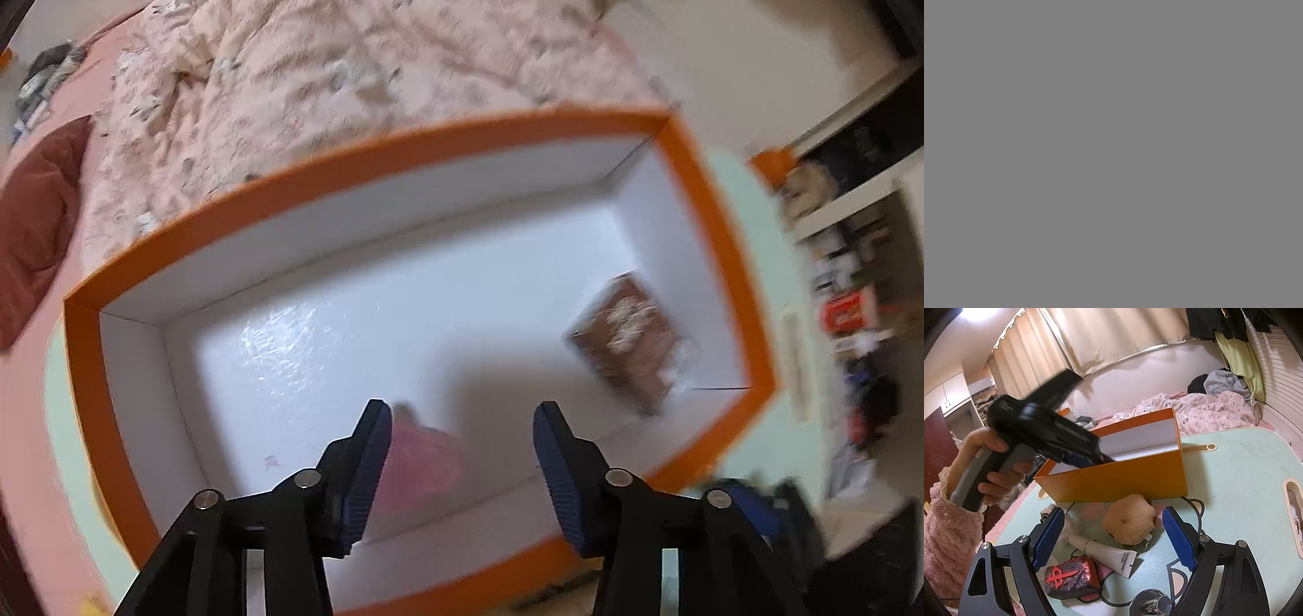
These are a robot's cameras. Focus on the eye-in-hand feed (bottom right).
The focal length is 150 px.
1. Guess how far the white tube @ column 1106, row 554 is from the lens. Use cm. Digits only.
13.1
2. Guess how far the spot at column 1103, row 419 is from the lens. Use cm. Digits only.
165.7
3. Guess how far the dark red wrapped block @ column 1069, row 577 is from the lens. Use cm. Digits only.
10.9
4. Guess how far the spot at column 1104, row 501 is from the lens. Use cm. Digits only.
21.5
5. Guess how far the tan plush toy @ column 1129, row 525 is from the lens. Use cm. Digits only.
13.3
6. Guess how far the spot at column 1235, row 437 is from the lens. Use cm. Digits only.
18.9
